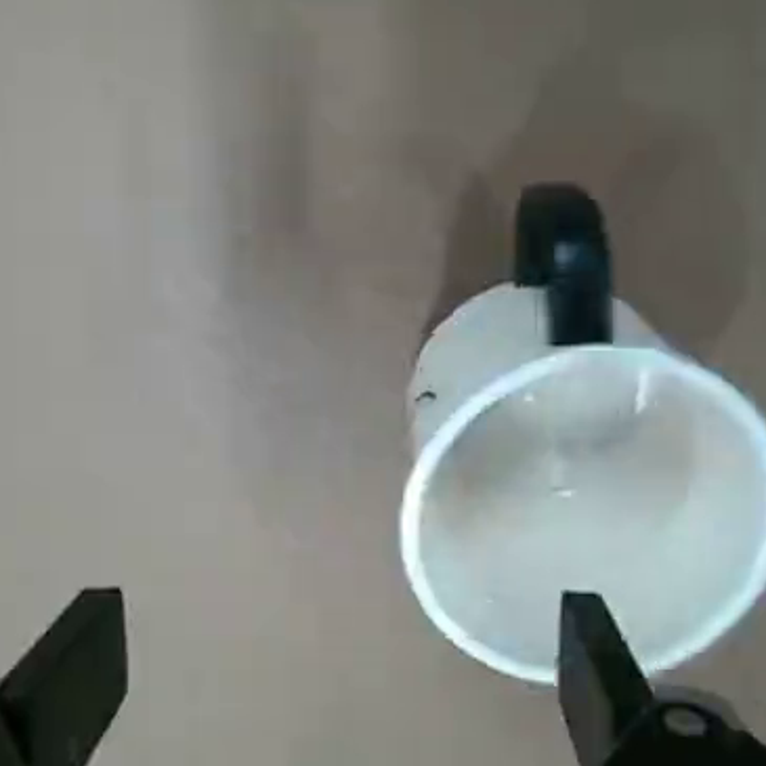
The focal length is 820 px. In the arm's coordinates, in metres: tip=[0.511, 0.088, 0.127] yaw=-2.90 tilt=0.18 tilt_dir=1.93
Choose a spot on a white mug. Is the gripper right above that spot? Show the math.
White mug: pixel (588, 460)
Going straight down, the gripper lands at: (363, 382)
Offset right in the image ≈ 0.078 m
Offset up in the image ≈ -0.030 m
Image right, in the arm's axes = (cos(yaw), sin(yaw)) = (cos(-2.90), sin(-2.90)) = (-0.971, -0.239)
Image up, in the arm's axes = (-sin(yaw), cos(yaw)) = (0.239, -0.971)
Move = offset right × image right + offset up × image up = 0.078 × (-0.971, -0.239) + (-0.030) × (0.239, -0.971) = (-0.083, 0.010) m
Target = tip + move = (0.511, 0.088) + (-0.083, 0.010) = (0.428, 0.098) m
Length of the move = √((-0.083)² + 0.010²) = 0.084 m
Lined up (within 0.02 m)? 0.084 ≥ 0.02, so no
